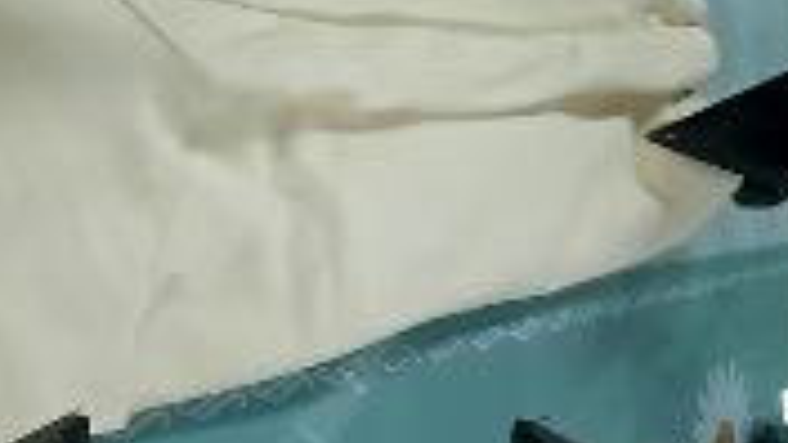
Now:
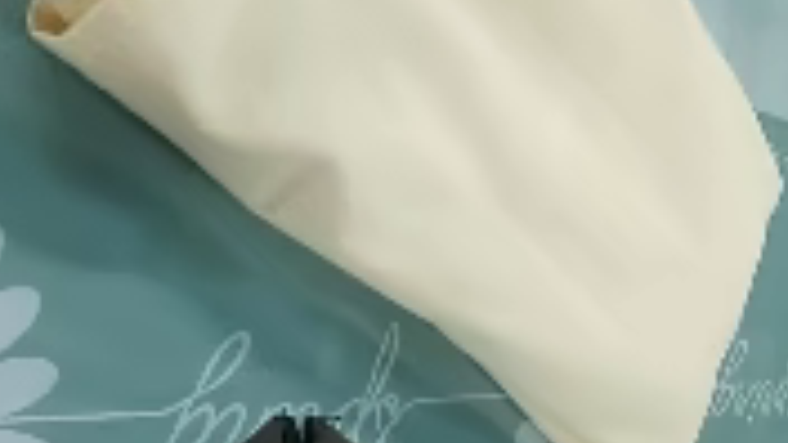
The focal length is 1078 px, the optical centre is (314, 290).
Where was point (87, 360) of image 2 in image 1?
out of view
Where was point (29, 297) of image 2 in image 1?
out of view
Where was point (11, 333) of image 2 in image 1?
out of view
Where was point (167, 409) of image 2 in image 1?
out of view
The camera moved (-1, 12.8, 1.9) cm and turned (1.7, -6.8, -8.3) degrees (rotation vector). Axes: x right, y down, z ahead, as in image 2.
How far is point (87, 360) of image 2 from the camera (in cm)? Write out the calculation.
Match in image 1: out of view, so can't triangulate
Estimated depth ≈ 28.3 cm
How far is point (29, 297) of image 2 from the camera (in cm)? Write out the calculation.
Match in image 1: out of view, so can't triangulate
Estimated depth ≈ 27.0 cm
